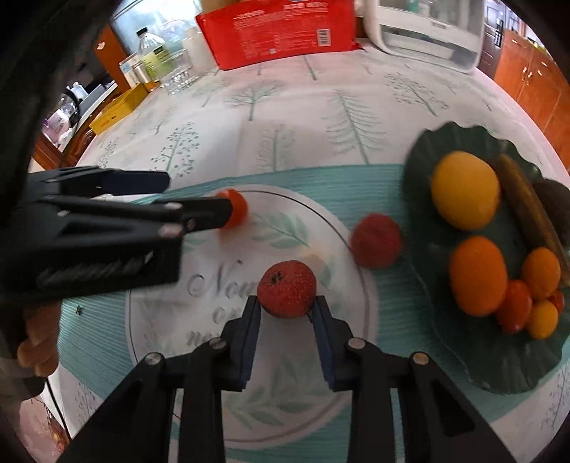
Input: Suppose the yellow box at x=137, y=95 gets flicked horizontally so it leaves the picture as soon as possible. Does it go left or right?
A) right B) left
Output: B
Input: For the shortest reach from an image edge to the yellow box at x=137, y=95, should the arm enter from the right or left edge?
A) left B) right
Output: A
